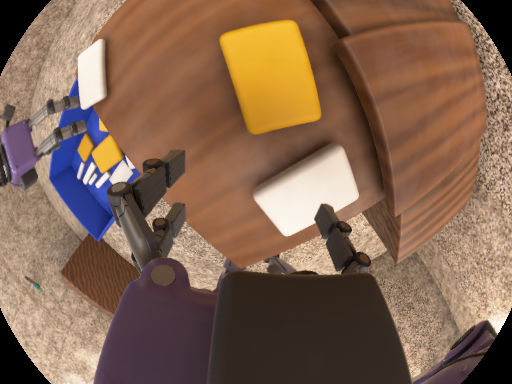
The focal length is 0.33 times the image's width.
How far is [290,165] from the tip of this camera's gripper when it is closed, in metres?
0.10

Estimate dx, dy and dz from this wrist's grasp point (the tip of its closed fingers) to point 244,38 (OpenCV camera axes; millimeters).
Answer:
(-10, -167, -30)

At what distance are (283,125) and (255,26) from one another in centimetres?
12.0

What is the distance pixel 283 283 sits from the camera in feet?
0.07

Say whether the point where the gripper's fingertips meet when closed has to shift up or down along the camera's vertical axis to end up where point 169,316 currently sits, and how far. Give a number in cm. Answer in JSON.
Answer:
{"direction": "down", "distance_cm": 2.2}

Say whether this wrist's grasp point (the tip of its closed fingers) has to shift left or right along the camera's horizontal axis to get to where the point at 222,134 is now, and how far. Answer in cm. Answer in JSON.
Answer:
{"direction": "left", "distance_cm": 4.1}

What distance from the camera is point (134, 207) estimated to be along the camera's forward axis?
0.06 meters

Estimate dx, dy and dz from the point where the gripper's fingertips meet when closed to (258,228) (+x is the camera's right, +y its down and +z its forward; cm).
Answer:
(0.7, 5.5, 13.4)

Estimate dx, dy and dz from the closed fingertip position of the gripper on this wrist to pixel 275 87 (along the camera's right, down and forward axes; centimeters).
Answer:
(2.3, -11.7, 0.0)

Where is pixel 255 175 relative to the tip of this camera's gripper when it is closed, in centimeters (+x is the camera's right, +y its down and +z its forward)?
(0.1, -3.1, 8.3)

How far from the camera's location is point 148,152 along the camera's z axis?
215 mm

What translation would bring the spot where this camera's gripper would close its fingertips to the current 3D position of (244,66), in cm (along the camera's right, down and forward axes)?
(-1.0, -13.8, -1.2)

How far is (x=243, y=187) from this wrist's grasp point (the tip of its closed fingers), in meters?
0.10

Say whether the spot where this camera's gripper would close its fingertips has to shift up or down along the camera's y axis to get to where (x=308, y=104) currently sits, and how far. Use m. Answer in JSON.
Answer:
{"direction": "up", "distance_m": 0.103}

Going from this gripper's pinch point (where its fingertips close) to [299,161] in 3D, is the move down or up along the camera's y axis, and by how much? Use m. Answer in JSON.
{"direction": "up", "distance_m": 0.049}

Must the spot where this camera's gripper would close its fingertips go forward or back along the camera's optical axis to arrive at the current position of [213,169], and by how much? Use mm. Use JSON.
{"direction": "forward", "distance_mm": 78}

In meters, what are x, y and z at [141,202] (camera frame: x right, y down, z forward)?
(-0.061, 0.006, 0.076)

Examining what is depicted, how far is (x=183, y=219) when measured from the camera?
0.15 meters

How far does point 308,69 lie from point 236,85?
0.262ft

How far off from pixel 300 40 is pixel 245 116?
109 millimetres
